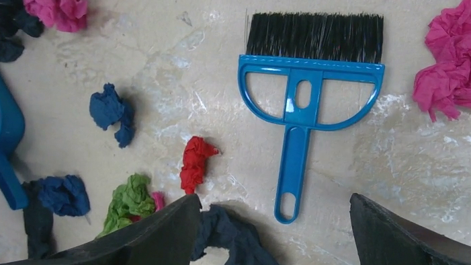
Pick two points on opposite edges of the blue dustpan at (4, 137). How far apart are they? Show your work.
Real size ≈ 14.3 cm
Edge pixels: (2, 79), (7, 202)
Size in pixels = √((7 - 2)² + (202 - 79)²) = 123 px
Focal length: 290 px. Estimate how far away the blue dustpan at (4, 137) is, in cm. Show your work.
Depth = focal length · real size / size in pixels = 290 · 14.3 / 123 = 33.7 cm
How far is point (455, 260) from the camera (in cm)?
6.9
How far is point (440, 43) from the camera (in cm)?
17.6
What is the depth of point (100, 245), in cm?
8.1
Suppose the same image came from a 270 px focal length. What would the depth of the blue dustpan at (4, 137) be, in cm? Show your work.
Depth = focal length · real size / size in pixels = 270 · 14.3 / 123 = 31.4 cm
